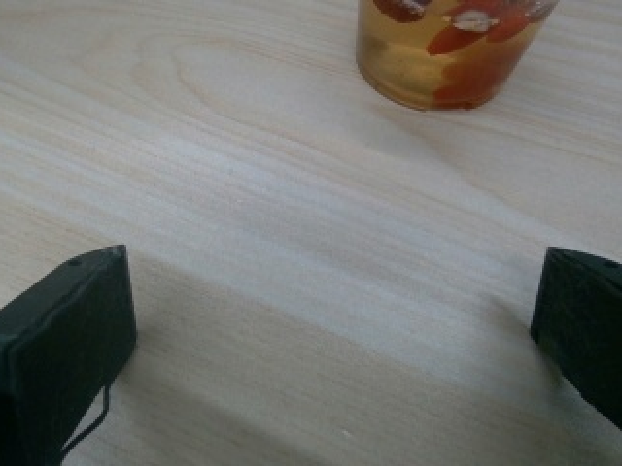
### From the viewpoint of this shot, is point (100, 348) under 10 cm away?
yes

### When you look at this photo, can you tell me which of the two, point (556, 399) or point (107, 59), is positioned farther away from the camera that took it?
point (107, 59)

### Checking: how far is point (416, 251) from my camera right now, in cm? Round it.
11

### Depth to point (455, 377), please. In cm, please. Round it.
9

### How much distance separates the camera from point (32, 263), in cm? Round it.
10

